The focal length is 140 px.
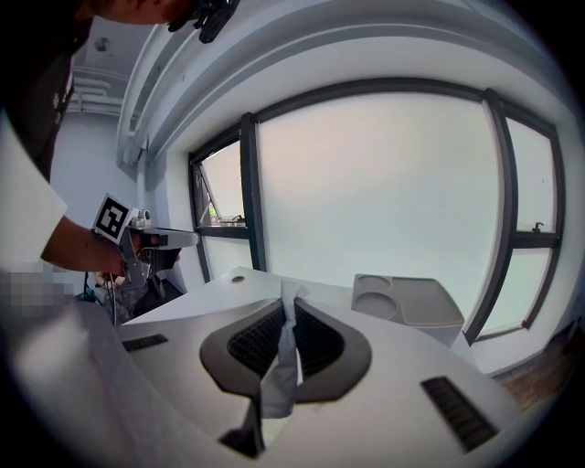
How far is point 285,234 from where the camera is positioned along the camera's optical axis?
99.5 centimetres

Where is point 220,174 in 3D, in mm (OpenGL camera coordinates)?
(-741, 620, -1290)

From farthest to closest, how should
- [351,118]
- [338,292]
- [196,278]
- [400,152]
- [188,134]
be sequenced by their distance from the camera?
[196,278] > [188,134] > [351,118] > [400,152] > [338,292]

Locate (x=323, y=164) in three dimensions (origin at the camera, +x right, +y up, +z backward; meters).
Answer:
(0.191, 0.416, -0.780)

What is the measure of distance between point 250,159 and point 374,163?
0.80 meters

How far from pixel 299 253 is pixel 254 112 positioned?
1110 mm

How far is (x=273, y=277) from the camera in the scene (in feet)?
1.97

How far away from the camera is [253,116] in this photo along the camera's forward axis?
84.3 cm

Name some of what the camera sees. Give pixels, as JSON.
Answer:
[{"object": "tissue", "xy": [280, 371]}]

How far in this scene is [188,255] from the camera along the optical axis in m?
1.38

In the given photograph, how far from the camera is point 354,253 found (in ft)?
2.64

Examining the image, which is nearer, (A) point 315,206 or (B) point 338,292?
(B) point 338,292

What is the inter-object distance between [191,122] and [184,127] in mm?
161

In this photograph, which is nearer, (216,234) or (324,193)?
(324,193)

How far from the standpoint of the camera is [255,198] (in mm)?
963

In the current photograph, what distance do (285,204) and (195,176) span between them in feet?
3.95

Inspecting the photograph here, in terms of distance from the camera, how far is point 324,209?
2.729 feet

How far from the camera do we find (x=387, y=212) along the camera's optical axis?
67.7 centimetres
